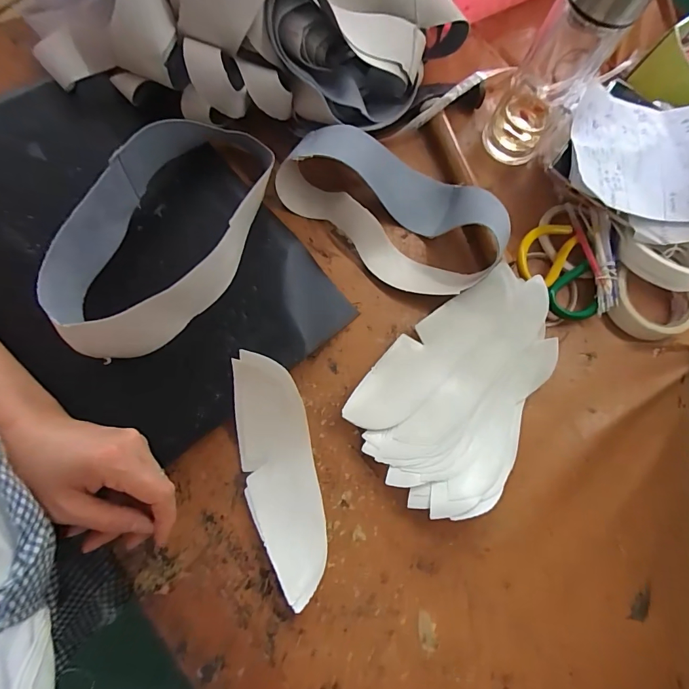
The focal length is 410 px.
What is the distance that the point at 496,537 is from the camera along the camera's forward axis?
0.38 meters

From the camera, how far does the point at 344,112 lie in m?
0.43

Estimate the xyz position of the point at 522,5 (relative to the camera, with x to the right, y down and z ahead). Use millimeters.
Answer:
(260, -494, 594)

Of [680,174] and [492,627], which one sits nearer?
[492,627]

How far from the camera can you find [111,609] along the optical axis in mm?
412

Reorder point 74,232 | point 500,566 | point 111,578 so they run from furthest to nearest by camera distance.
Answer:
1. point 111,578
2. point 500,566
3. point 74,232

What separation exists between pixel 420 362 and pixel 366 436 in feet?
0.31

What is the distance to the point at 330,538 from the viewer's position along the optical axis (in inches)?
14.27

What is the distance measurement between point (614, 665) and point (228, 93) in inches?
24.89

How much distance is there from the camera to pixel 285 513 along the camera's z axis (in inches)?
14.02

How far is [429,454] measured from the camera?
378 millimetres

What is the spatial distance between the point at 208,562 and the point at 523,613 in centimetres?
28.1

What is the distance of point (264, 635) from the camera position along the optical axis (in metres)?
0.33

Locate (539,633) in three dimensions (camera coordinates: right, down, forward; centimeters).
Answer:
(17.2, 25.5, 36.0)

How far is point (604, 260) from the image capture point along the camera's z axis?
1.441ft

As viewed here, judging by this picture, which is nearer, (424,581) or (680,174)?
(424,581)

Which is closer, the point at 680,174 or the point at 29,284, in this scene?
the point at 29,284

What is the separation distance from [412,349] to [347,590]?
22.6 cm

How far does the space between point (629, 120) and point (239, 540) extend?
578mm

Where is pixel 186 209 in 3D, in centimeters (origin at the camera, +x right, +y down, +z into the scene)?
(-15.9, -13.6, 41.1)

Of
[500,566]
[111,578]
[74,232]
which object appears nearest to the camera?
[74,232]

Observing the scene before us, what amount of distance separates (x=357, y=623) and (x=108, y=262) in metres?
0.39

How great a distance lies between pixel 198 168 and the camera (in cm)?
42.5
